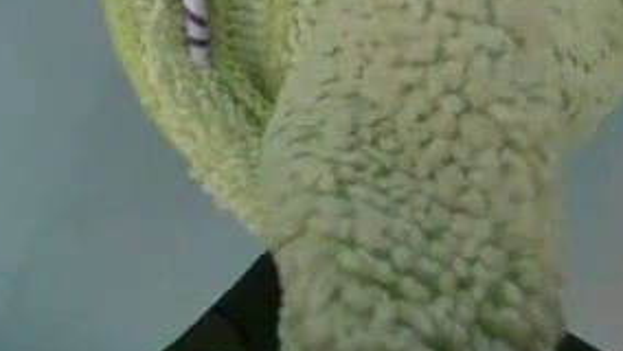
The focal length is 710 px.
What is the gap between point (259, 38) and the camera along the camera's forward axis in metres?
0.122

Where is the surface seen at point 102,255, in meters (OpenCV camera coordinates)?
(-0.046, 0.017, 0.156)

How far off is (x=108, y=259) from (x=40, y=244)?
0.052ft

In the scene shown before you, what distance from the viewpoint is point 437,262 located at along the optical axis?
2.67 inches

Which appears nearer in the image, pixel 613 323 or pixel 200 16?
pixel 200 16

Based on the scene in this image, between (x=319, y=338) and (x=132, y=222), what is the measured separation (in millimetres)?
96

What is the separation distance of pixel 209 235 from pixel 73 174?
3.2 centimetres

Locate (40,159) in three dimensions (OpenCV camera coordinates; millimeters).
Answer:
(-58, -4, 150)

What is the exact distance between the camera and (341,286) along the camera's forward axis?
0.222ft

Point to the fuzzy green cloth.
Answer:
[413,170]

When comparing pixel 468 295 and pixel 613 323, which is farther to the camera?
pixel 613 323

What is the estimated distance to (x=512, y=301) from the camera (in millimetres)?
67

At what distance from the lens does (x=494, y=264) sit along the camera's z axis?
0.068 meters

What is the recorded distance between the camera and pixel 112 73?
0.142m

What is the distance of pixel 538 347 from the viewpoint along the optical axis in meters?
0.067

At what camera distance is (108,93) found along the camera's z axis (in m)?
0.144
